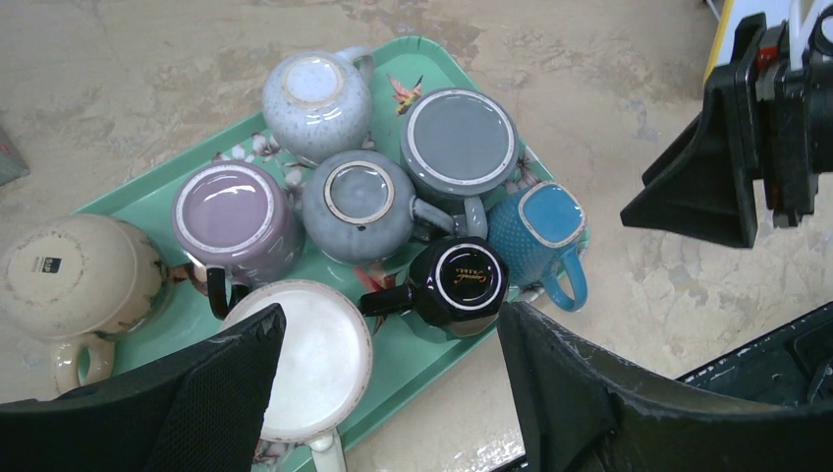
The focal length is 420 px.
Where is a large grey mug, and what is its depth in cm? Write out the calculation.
Pixel: (458, 137)
Edges: (434, 205), (479, 93)
Size in the image = √((479 − 434)² + (205 − 93)²) = 121 px
True size ≈ 10.6 cm
Depth = focal length × true size / size in the image = 420 × 10.6 / 121 = 36.8 cm
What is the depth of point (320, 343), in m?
0.271
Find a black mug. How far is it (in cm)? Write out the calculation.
Pixel: (455, 287)
Edges: (412, 260), (469, 336)
Size in the image = √((469 − 412)² + (336 − 260)²) = 95 px
True size ≈ 6.9 cm
Depth = focal length × true size / size in the image = 420 × 6.9 / 95 = 30.5 cm
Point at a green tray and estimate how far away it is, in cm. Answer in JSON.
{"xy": [415, 358], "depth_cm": 38.3}
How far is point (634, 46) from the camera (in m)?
0.519
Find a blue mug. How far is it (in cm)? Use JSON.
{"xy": [536, 220], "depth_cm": 32.0}
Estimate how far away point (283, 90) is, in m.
0.346
